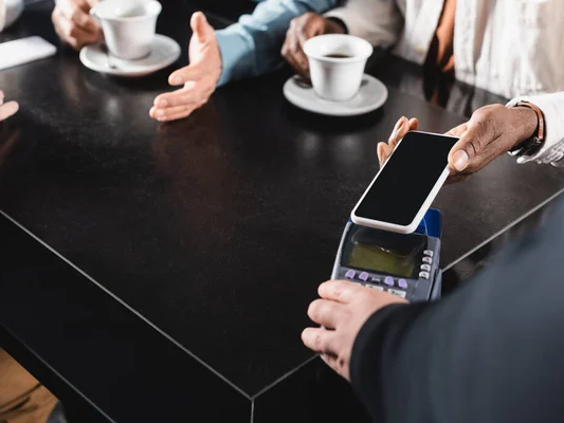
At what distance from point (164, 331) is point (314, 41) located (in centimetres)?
64

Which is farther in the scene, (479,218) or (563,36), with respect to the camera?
(563,36)

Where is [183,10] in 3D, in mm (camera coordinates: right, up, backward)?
(-214, 438, -1649)

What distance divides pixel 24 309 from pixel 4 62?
26.6 inches

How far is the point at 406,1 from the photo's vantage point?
4.88ft

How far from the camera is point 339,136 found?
118 cm

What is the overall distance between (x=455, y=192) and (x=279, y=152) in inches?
10.5

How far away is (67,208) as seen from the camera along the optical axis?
99cm

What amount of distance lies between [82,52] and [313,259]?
72cm

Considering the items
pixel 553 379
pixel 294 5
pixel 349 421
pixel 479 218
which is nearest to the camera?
pixel 553 379

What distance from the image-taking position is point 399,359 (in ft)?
1.98

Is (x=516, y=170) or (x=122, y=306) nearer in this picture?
(x=122, y=306)

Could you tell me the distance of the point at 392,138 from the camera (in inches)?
39.9

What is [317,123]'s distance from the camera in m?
1.22

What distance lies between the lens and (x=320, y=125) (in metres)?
1.21

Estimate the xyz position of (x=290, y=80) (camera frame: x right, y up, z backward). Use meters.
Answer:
(0.01, 0.23, -1.31)

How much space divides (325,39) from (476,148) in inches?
16.6

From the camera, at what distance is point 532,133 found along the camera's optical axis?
1.06m

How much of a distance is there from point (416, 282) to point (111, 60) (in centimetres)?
84

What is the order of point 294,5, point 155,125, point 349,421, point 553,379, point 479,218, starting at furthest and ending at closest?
point 294,5 → point 155,125 → point 479,218 → point 349,421 → point 553,379

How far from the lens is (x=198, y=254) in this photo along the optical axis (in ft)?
2.98

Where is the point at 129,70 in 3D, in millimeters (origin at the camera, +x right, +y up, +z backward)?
(-267, 247, -1331)

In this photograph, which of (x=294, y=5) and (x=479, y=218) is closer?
(x=479, y=218)
